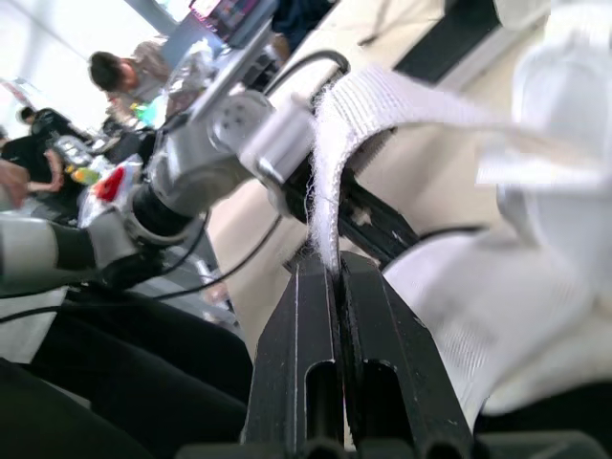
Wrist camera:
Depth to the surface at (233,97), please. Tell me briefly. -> The camera is 0.268 m from the surface at (233,97).
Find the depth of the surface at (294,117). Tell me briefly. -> The surface at (294,117) sits about 0.187 m away.
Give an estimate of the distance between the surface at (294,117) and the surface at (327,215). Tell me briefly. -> Just about 0.115 m.
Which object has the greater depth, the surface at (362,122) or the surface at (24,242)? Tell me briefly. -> That's the surface at (24,242).
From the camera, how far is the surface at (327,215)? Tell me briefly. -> Looks like 0.086 m.
